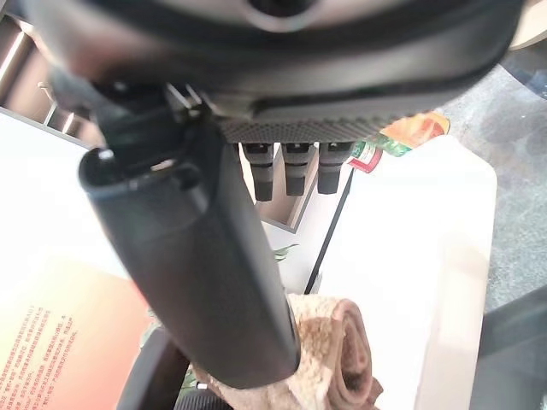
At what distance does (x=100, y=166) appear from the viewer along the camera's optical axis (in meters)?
0.061

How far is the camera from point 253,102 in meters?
0.061

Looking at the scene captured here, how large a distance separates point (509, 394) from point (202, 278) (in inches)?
11.86

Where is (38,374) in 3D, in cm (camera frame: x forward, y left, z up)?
(104.2, 97.4, -66.2)

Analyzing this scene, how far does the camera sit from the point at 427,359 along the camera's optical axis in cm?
24.9

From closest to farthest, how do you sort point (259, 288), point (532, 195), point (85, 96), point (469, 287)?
1. point (85, 96)
2. point (259, 288)
3. point (469, 287)
4. point (532, 195)

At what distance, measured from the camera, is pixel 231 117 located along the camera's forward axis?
69 mm

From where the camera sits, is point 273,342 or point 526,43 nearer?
point 273,342

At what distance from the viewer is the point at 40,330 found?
1.060m

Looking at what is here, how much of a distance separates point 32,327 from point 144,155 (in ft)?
4.827

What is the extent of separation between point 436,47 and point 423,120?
18.84 inches

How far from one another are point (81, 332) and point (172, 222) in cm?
139.5

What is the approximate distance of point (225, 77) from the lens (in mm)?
53

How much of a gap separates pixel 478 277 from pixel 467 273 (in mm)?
14

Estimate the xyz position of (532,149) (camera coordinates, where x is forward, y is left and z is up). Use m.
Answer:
(0.637, -0.636, 0.159)

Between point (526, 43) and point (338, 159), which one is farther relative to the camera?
point (526, 43)

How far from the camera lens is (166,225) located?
0.203 feet

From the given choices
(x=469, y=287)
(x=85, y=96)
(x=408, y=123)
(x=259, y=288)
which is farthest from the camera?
(x=408, y=123)

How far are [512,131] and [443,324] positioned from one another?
0.728 m

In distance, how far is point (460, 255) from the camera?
0.932ft

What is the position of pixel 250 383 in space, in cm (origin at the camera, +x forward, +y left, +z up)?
(11.4, 1.1, -7.5)

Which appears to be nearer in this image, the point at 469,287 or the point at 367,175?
the point at 469,287

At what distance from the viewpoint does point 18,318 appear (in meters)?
1.050
